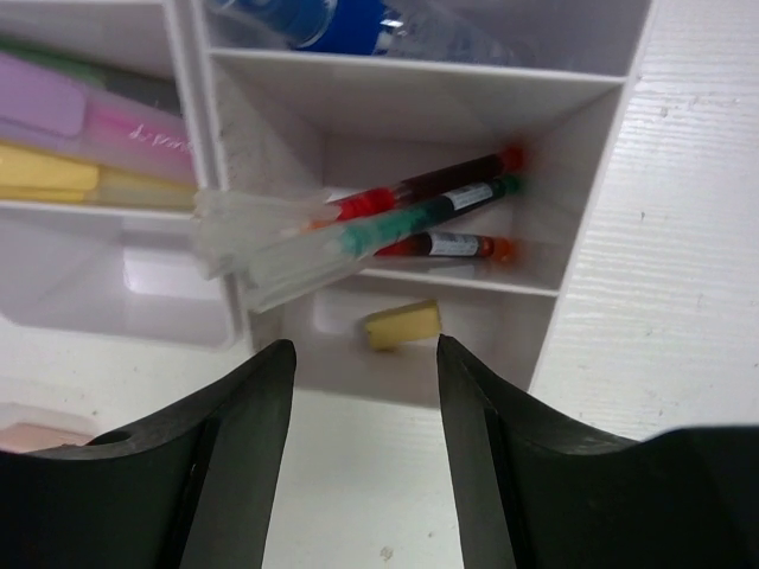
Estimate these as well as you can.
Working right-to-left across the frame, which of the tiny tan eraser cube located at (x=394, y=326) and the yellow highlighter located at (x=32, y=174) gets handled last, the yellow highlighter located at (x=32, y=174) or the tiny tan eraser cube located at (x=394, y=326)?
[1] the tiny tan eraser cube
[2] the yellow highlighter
2
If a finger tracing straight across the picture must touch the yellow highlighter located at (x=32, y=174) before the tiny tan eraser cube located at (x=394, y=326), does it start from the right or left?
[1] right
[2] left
2
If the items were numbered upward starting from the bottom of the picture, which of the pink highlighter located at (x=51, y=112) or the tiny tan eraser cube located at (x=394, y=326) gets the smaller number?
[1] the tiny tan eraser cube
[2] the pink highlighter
1
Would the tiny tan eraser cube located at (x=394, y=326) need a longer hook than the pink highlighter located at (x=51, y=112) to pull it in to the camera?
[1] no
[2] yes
2
